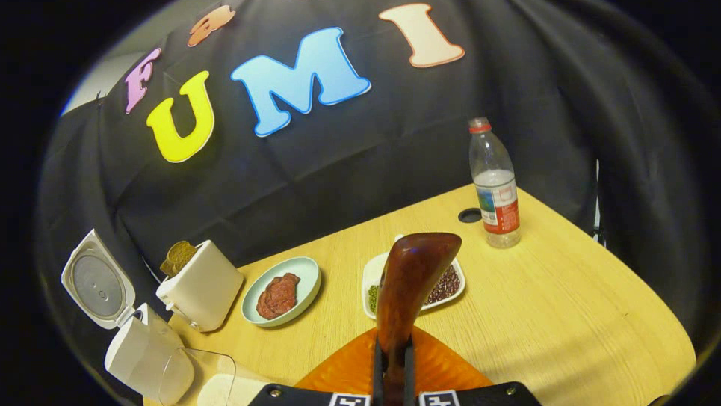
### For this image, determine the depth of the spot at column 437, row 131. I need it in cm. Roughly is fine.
62

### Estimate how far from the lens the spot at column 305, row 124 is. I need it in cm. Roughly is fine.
64

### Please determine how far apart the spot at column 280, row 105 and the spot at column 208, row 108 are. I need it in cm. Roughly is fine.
28

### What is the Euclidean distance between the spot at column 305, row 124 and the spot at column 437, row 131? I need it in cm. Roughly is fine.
37

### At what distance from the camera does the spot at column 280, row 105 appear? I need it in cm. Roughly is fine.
62

